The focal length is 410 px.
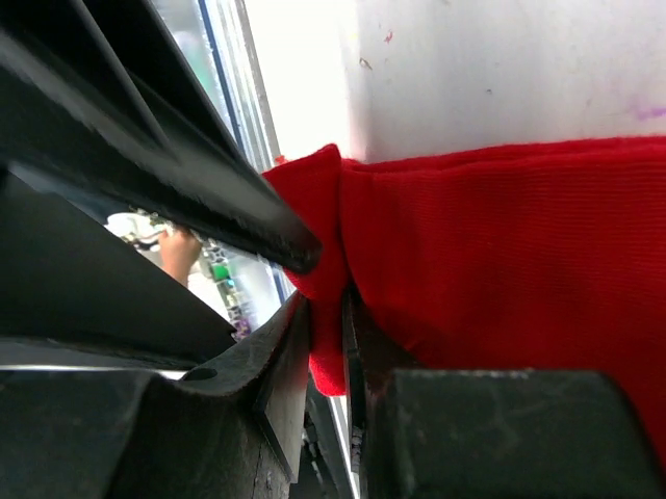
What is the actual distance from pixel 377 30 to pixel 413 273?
0.06 metres

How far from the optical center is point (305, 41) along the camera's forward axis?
0.486 feet

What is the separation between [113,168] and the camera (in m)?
0.06

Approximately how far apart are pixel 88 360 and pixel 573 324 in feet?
0.30

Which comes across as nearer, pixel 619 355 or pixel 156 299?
pixel 619 355

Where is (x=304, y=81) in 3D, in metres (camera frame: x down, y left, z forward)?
(-0.066, 0.015, 0.161)

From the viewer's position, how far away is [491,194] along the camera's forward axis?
7.8 centimetres

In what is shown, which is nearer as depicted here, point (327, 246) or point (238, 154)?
point (238, 154)

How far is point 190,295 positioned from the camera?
11.1 cm

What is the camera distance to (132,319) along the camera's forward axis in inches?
3.54

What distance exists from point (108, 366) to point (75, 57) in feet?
0.20

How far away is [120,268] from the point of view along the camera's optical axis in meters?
0.10

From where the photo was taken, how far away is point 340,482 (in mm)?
319

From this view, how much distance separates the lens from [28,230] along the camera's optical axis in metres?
0.09

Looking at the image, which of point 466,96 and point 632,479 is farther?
point 466,96

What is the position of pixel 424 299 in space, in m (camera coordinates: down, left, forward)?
(0.013, -0.021, 0.103)

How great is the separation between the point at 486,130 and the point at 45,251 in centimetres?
9.8

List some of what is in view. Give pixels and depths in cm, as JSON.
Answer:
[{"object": "red sock", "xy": [500, 260], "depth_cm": 7.9}]
